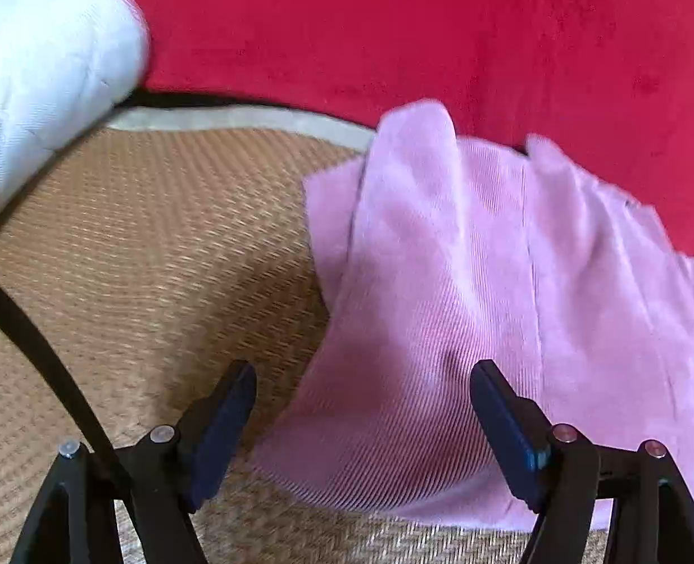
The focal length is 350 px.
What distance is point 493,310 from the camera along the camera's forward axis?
16.0 centimetres

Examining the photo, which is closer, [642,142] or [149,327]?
[149,327]

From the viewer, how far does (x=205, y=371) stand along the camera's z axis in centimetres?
15.5

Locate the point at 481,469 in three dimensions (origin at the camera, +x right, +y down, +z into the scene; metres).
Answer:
(0.050, 0.072, 0.111)

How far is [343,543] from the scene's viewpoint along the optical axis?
12.2 centimetres

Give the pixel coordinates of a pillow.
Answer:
(7, 73)

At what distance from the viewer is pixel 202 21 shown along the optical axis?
0.275 meters

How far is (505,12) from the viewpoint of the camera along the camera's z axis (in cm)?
25.9

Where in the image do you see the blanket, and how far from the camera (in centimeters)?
(418,0), 26.6 centimeters

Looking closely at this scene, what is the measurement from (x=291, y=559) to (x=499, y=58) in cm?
43.5

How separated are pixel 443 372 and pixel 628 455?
0.263 ft

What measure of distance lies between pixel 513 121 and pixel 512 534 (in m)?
0.360

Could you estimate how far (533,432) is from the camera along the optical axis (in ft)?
0.245

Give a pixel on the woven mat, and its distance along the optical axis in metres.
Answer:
(136,253), 0.183 metres

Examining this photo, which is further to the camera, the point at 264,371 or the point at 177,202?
the point at 177,202

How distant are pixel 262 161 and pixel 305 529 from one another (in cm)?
23.4

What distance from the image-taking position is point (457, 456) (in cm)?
11.2

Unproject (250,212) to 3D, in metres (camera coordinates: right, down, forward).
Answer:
(-0.062, -0.044, 0.212)

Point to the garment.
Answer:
[520,313]

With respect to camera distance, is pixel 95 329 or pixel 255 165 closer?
pixel 95 329

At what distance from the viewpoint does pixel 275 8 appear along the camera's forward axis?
27.5 cm
